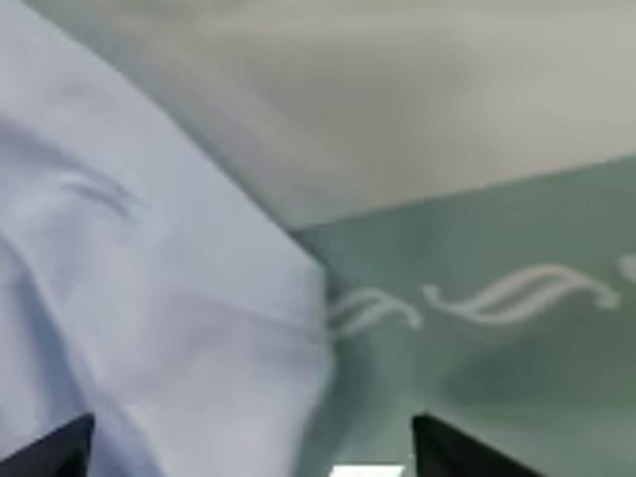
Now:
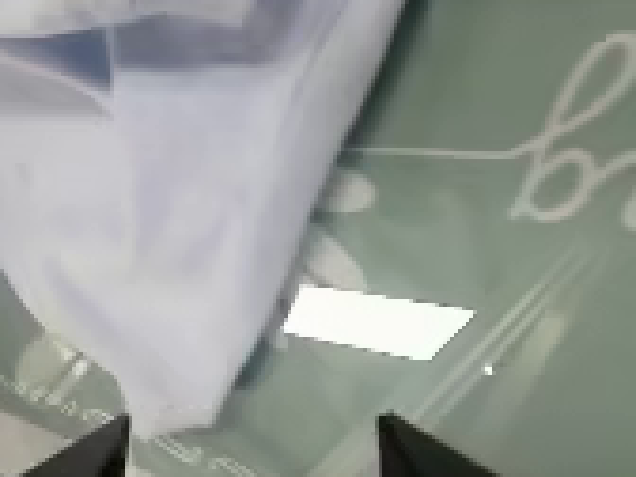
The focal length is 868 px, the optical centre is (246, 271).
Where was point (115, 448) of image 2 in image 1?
on the gripper
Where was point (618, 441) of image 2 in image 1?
out of view
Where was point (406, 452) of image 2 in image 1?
on the gripper
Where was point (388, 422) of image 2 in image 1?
on the gripper
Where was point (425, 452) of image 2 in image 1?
on the gripper
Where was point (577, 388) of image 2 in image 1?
out of view
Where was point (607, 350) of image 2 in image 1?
out of view
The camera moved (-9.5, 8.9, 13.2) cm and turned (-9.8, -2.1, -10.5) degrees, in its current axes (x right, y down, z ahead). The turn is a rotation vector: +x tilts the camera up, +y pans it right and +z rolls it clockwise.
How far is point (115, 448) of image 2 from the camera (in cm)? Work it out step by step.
Match in image 1: it moves with the camera, so can't triangulate
Estimated depth ≈ 17.6 cm
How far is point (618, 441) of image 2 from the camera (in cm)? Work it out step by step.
Match in image 1: out of view, so can't triangulate
Estimated depth ≈ 19.0 cm
